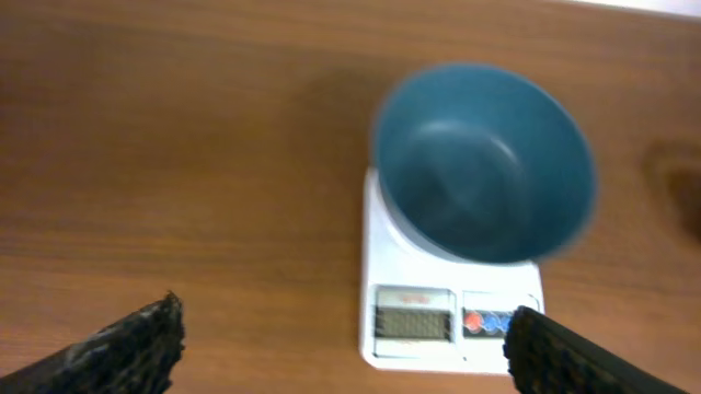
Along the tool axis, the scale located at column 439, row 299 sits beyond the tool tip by 0.158 m.
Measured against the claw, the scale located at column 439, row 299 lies right.
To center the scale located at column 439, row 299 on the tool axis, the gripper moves 0.074 m right and 0.135 m down.
